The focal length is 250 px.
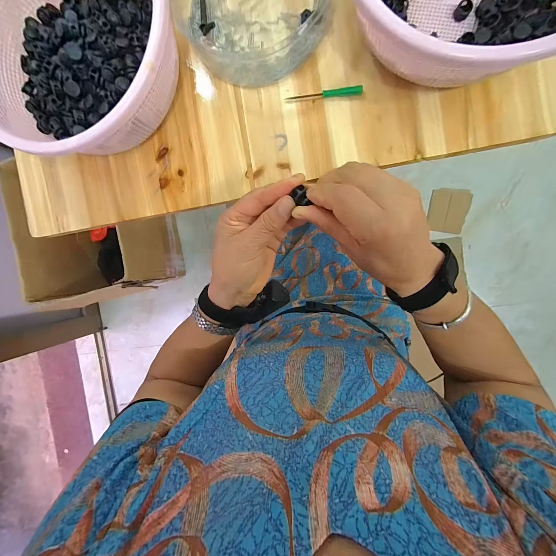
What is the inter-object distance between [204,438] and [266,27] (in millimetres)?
479

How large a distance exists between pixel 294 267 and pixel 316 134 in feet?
1.074

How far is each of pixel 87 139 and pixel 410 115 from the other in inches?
15.00

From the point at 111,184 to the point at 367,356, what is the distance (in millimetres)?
436

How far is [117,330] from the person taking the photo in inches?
51.61

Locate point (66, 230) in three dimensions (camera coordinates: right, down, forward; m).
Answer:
(-0.341, -0.076, 0.410)

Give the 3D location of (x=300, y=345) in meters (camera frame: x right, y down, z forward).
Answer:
(0.026, 0.078, 0.295)

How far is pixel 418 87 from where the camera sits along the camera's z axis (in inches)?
12.39

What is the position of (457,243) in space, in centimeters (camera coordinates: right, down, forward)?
(73.2, -13.9, 103.4)

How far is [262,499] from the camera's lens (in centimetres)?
15.7

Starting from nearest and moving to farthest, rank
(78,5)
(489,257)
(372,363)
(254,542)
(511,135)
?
(254,542), (372,363), (511,135), (78,5), (489,257)

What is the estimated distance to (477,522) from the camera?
14.9 cm

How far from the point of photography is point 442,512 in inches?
6.01

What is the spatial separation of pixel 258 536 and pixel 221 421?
0.083 metres

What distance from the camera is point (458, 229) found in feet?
3.447

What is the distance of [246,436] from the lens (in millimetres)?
195

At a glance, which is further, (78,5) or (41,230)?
(41,230)

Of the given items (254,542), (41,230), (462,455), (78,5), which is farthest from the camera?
(41,230)

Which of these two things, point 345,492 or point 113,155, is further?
point 113,155

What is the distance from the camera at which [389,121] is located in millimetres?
320

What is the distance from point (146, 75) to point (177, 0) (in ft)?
0.642

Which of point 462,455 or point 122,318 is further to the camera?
point 122,318

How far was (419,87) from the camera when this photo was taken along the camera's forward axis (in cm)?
31.5
